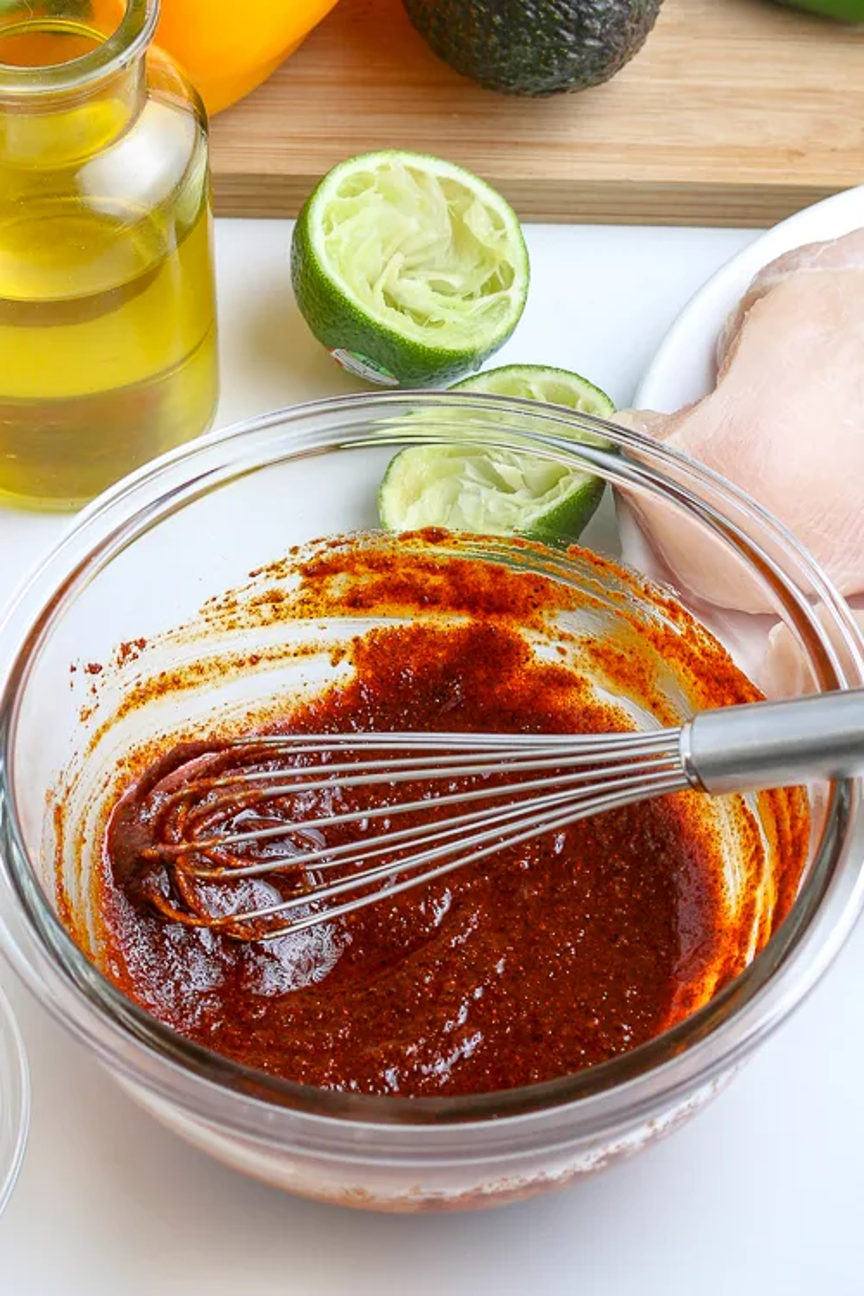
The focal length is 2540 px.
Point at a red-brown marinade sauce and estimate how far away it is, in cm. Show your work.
Location: (451, 937)
Edges: (104, 942), (721, 875)
Size in pixels = sqrt((721 - 104)^2 + (942 - 875)^2) = 621 px
Actual size ≈ 11.0 cm
Distance from the camera = focal length * actual size / size in pixels = 2540 * 11.0 / 621 = 45.0 cm
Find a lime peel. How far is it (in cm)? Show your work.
Location: (408, 268)
Edges: (315, 192), (503, 341)
Size in pixels = sqrt((503 - 315)^2 + (341 - 192)^2) = 240 px
Actual size ≈ 5.2 cm
Distance from the camera = focal length * actual size / size in pixels = 2540 * 5.2 / 240 = 55.0 cm
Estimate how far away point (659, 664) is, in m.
0.497
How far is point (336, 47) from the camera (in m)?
0.615
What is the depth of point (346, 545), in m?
0.504
